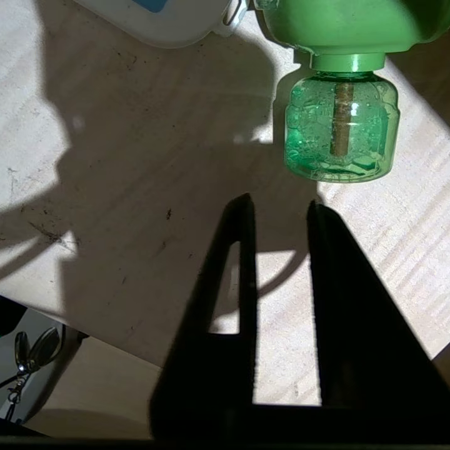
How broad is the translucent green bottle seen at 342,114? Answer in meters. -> approx. 0.041 meters
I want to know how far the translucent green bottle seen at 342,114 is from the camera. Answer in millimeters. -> approx. 145 millimeters
